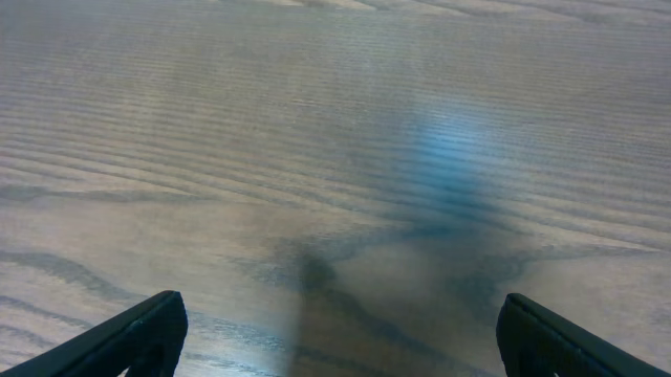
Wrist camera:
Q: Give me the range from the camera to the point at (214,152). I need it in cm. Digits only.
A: 22.4
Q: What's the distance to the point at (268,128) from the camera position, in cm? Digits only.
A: 23.1
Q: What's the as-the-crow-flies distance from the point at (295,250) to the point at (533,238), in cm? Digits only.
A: 13.4
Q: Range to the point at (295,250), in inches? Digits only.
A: 7.6
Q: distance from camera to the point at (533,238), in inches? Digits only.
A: 7.4
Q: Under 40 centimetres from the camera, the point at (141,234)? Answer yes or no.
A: Yes.
